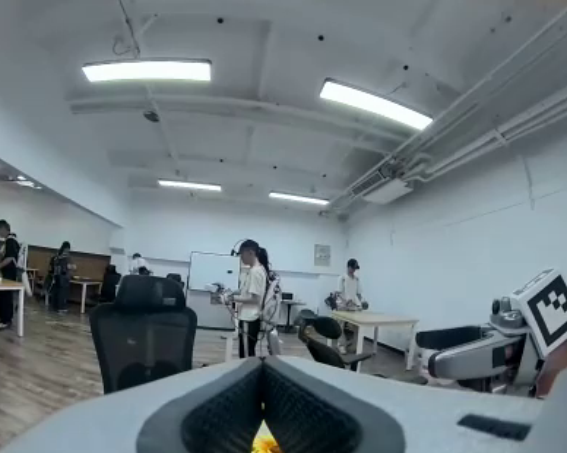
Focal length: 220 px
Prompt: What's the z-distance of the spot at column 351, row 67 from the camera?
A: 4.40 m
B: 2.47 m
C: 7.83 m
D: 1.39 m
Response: B

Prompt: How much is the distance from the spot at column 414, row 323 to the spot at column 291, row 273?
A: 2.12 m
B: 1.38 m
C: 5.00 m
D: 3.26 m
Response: D

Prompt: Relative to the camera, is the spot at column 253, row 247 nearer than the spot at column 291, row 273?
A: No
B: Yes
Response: B

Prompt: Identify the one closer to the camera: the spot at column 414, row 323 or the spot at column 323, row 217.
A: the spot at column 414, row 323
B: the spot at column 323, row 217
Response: A

